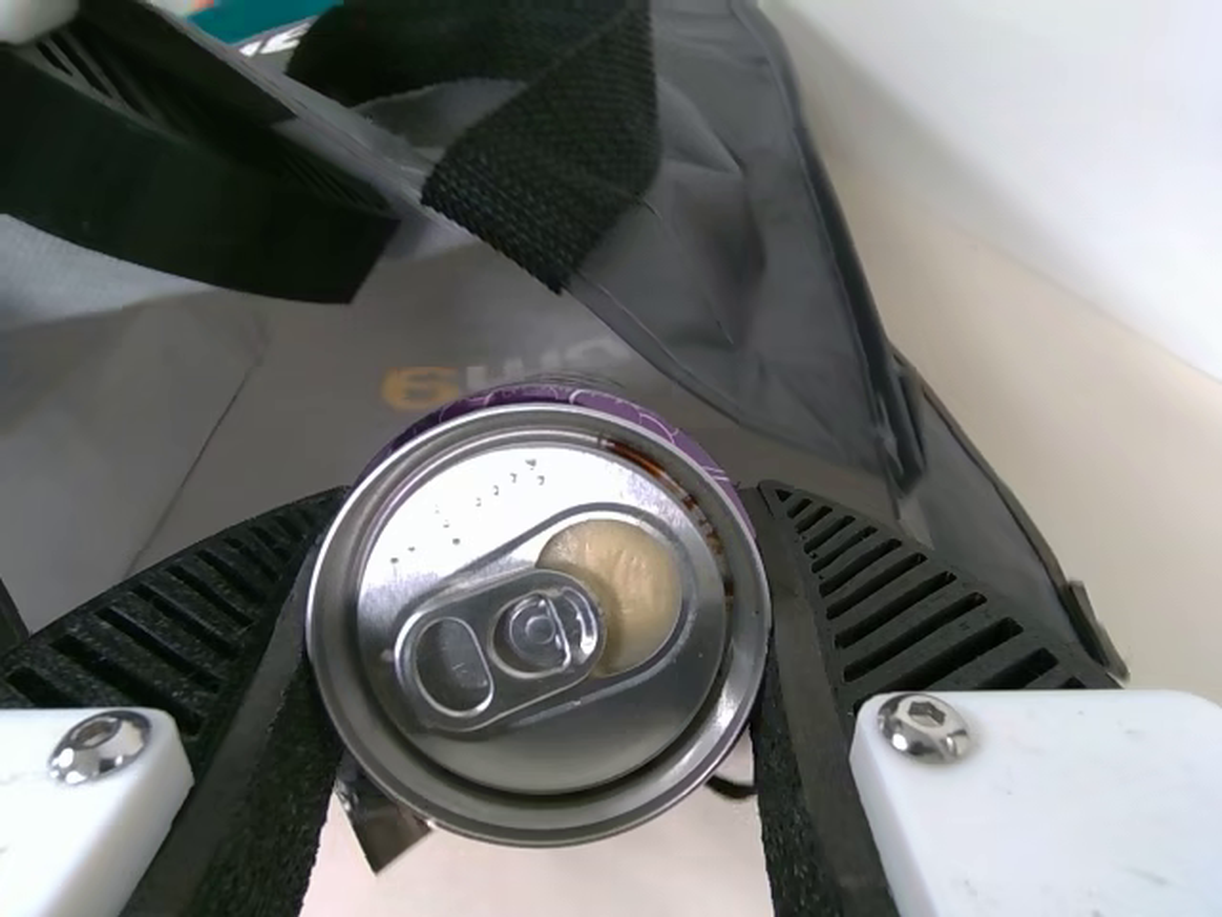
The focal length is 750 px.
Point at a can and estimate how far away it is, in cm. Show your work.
Pixel: (541, 616)
Opposite edges: (472, 395), (602, 837)
Apparent span = sqrt((602 - 472)**2 + (837 - 395)**2) = 461 px
Real span ~ 5.5 cm
Depth = focal length * real span / apparent span = 750 * 5.5 / 461 = 8.9 cm
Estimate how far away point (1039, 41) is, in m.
0.32
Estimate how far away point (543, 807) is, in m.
0.09
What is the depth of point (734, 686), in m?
0.09
